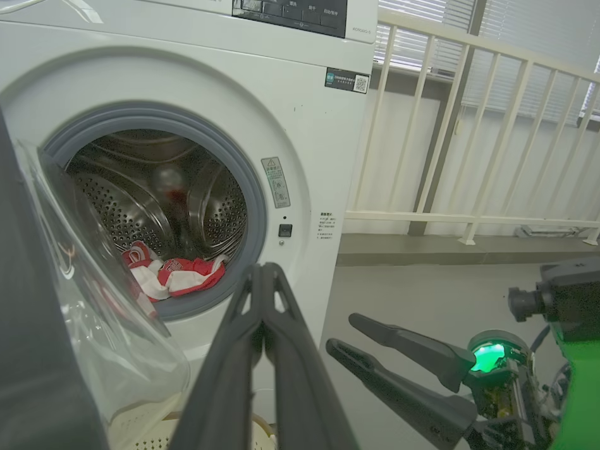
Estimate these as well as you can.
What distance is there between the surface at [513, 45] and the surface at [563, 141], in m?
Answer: About 0.72 m
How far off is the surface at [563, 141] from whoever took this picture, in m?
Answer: About 1.77 m
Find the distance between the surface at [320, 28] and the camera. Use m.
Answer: About 0.40 m
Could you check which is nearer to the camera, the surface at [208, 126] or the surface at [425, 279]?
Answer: The surface at [208, 126]
